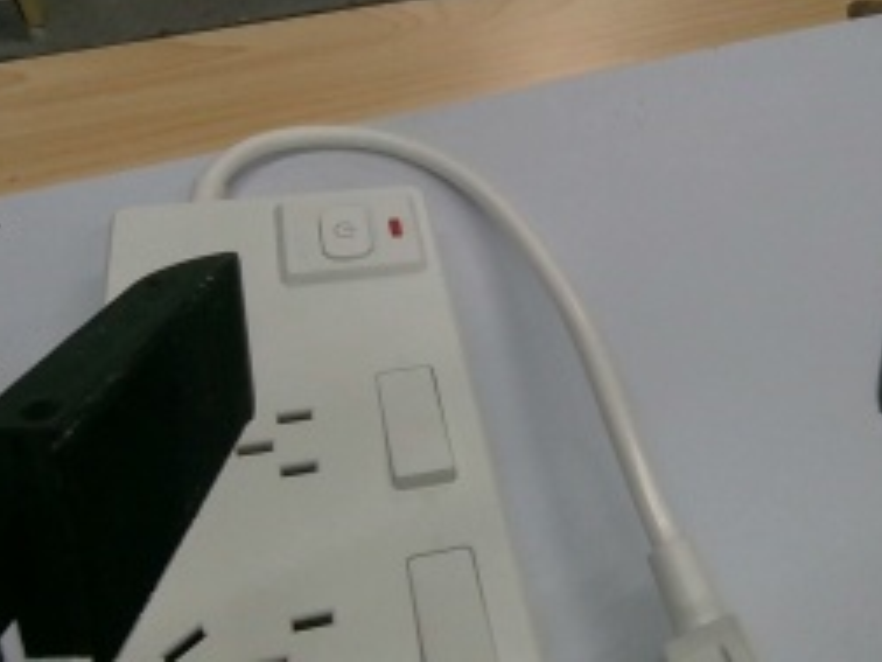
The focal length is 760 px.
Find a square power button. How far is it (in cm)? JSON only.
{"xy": [348, 232], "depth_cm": 20.7}
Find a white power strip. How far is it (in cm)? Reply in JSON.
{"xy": [344, 562], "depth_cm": 15.4}
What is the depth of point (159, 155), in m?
0.283
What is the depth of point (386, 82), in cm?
32.8
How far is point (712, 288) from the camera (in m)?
0.248
